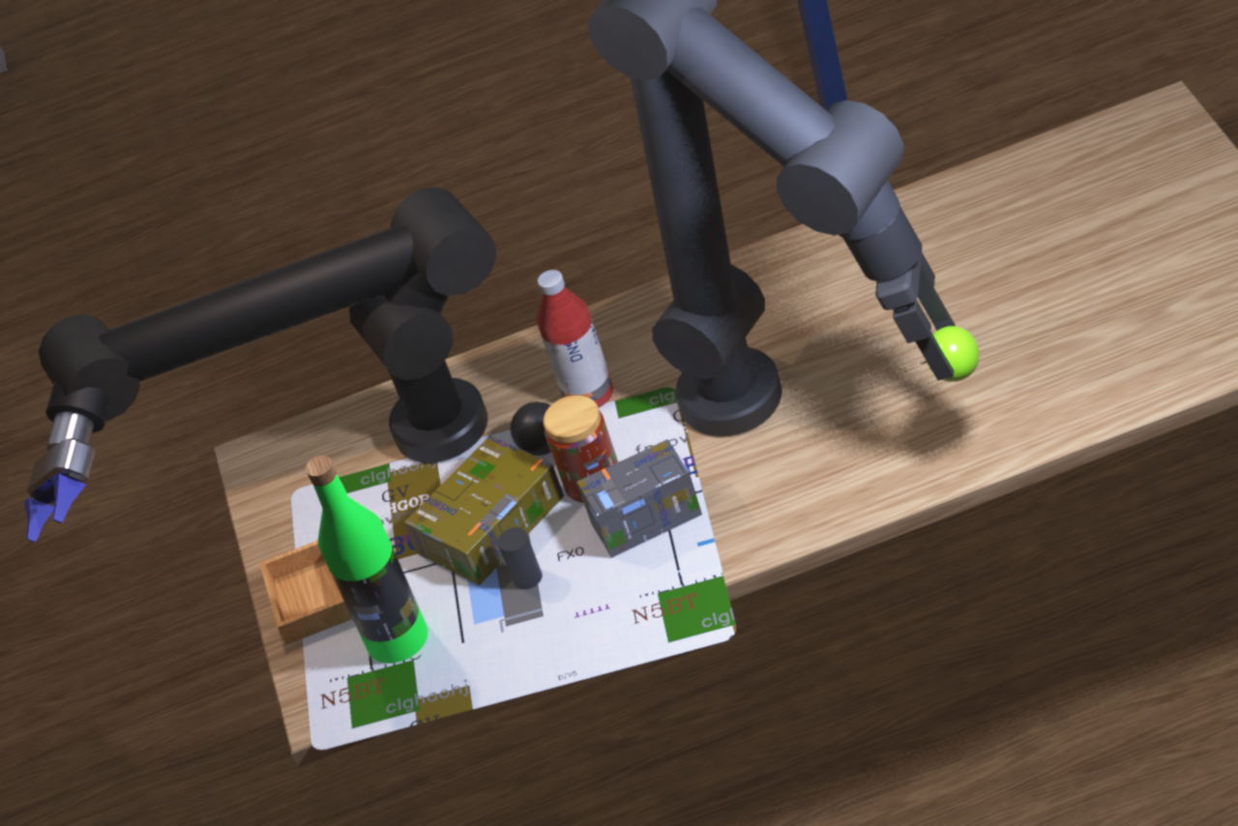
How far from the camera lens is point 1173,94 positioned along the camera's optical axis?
3.341 meters

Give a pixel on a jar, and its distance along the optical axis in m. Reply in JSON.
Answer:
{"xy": [577, 441], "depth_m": 2.989}

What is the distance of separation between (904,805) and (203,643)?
118.8 cm

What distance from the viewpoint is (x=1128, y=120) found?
3.326m

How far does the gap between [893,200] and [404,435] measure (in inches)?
30.55

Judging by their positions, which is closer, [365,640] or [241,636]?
[365,640]

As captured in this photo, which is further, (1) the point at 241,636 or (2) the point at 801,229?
(1) the point at 241,636

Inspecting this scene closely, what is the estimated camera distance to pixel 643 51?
2.659 m

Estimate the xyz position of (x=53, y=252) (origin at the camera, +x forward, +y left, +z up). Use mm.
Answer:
(4832, 1075, 304)

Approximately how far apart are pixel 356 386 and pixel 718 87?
6.003 ft

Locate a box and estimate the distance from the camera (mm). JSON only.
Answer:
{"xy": [483, 508], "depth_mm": 3017}

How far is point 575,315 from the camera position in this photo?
307.9 centimetres

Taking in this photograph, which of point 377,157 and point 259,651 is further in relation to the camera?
point 377,157

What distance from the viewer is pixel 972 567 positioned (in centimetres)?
378.4

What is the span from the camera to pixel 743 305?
118.37 inches

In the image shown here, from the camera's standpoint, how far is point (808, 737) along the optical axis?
363.5 centimetres

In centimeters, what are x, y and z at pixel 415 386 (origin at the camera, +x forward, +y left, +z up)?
(311.0, 24.9, 3.3)

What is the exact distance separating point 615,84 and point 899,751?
168.6 centimetres

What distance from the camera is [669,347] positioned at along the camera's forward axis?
9.924 ft
